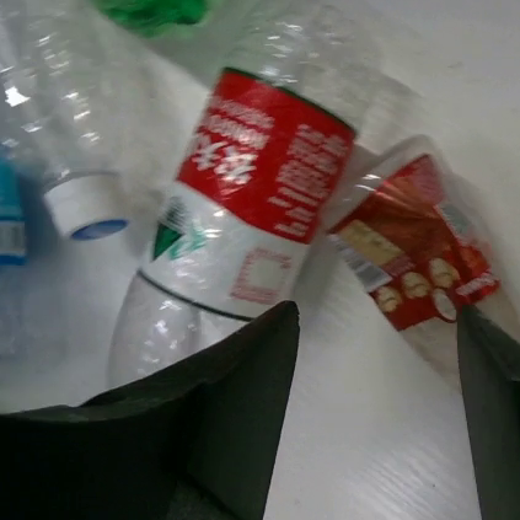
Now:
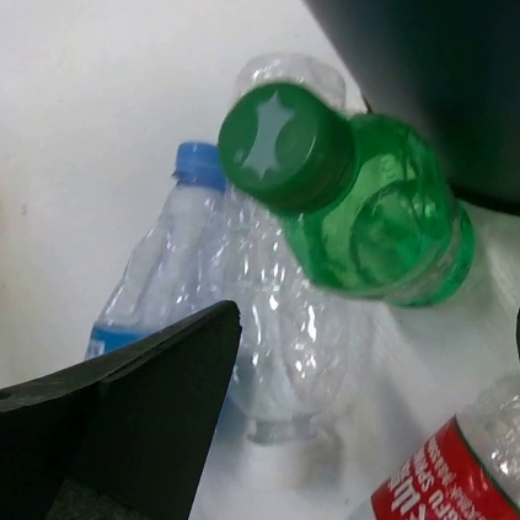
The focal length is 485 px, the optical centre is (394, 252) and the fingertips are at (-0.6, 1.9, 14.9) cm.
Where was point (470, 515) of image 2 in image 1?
[252, 119]
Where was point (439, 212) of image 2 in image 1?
out of view
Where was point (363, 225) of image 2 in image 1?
out of view
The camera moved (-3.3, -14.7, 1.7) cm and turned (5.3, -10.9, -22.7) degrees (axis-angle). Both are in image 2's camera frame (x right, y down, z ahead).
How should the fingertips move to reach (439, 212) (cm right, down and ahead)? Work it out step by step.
In image 1: out of view, so can't triangulate
Depth by eye: about 15.7 cm
Right of the camera = (x - centre x) * depth / focal length = (439 - 394) * 15.7 / 485 = 1.5 cm
Down from the camera = (y - centre y) * depth / focal length = (212 - 252) * 15.7 / 485 = -1.3 cm
From the fingertips = (right, down, depth) - fingertips = (1.5, -1.3, 15.7) - (-0.6, 1.9, 14.9) = (2.1, -3.2, 0.8) cm
Would the fingertips close on that exact spot? no
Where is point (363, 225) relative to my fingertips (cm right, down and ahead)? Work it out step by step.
In image 1: out of view, so can't triangulate
Depth by eye: about 13.5 cm
Right of the camera = (x - centre x) * depth / focal length = (363 - 394) * 13.5 / 485 = -0.9 cm
Down from the camera = (y - centre y) * depth / focal length = (225 - 252) * 13.5 / 485 = -0.8 cm
From the fingertips = (right, down, depth) - fingertips = (-0.9, -0.8, 13.5) - (-0.6, 1.9, 14.9) = (-0.3, -2.7, -1.4) cm
Would the fingertips close on that exact spot? no
